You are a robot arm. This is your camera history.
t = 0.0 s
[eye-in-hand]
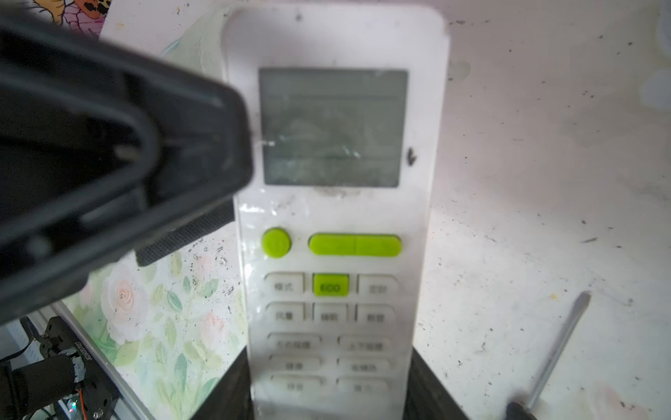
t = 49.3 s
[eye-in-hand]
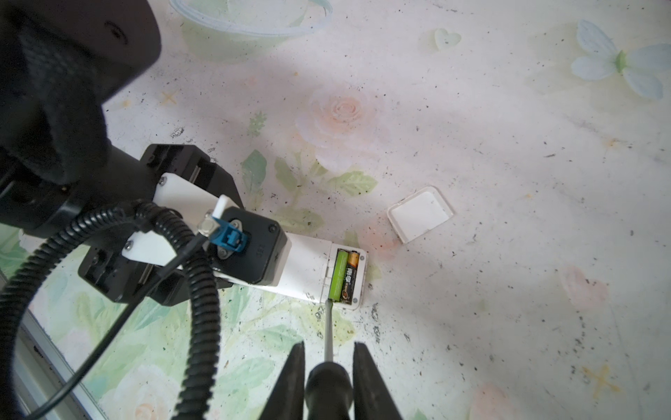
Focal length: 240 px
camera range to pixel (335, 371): 8.4 cm.
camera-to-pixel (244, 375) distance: 21.2 cm.
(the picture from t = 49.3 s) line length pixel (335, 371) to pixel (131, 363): 25.3 cm.
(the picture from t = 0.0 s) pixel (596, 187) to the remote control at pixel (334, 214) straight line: 25.6 cm.
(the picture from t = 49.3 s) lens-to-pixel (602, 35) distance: 27.3 cm.
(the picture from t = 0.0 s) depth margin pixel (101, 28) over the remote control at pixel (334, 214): 36.7 cm.
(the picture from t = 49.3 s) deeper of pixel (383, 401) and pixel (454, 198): Pixel (454, 198).
